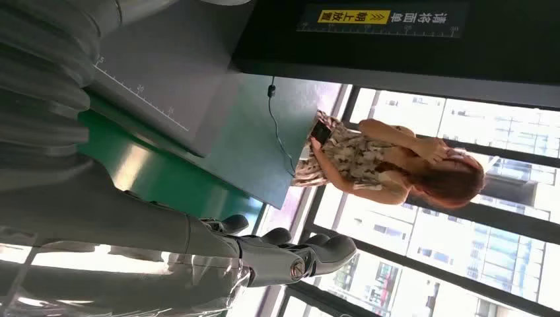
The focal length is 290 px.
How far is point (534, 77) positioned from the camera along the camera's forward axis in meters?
0.238
